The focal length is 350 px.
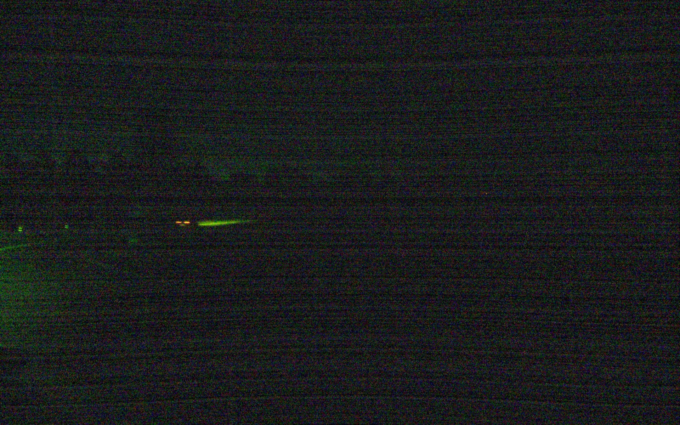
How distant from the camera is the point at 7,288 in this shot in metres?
7.96

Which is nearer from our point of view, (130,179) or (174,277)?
(174,277)

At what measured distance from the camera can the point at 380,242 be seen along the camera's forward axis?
73.1 ft

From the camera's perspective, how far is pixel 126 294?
7.38 metres

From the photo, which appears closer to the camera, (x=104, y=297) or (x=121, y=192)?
(x=104, y=297)

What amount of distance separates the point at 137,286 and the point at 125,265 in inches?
209

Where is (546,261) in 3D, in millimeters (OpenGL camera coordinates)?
(6843, -1368, -11549)

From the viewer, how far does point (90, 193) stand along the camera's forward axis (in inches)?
2049

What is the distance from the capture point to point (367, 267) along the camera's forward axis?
36.4 feet

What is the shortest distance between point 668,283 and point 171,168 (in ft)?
242

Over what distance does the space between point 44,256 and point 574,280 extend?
2116 cm

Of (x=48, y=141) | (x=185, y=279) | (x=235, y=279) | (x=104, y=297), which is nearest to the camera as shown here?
(x=104, y=297)

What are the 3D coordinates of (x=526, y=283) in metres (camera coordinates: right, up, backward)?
(4.37, -1.45, -8.18)

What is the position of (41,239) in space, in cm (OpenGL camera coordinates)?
(-2415, -158, -2808)

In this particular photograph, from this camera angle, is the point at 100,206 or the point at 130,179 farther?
the point at 130,179

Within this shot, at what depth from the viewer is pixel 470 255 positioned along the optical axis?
13.7 metres

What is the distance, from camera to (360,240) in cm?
2287

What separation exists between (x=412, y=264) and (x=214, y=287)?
6.78 m

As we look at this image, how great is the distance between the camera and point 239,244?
64.8 feet

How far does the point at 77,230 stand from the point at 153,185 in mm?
28143

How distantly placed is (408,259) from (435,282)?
5911mm

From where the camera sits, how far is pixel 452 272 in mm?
10166

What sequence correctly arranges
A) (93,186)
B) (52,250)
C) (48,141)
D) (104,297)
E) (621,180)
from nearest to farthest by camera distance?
(104,297) < (52,250) < (48,141) < (621,180) < (93,186)
